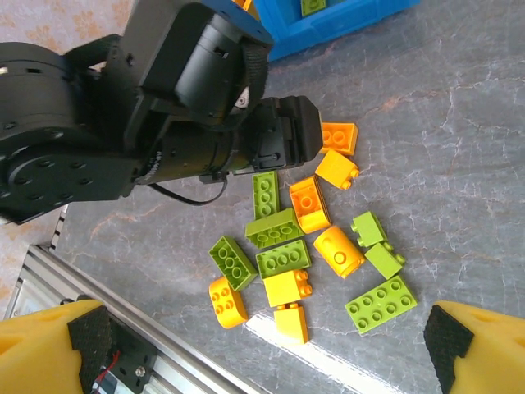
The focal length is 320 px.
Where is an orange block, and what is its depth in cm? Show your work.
Location: (226, 301)
Endpoints: (219, 279), (235, 325)
Size in pixels = √((235 − 219)² + (325 − 279)²) = 49 px
Actual size ≈ 6.0 cm
Distance from the camera = focal length × actual size / size in pixels = 320 × 6.0 / 49 = 39.2 cm
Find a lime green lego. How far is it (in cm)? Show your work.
Location: (390, 299)
Endpoints: (353, 320), (408, 289)
Size in pixels = √((408 − 353)² + (320 − 289)²) = 63 px
Actual size ≈ 6.3 cm
Distance from the camera = focal length × actual size / size in pixels = 320 × 6.3 / 63 = 32.0 cm
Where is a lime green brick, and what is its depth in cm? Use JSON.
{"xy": [290, 256], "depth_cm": 37.9}
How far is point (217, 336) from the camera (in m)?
0.42
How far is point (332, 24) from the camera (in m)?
0.36
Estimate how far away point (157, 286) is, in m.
0.48
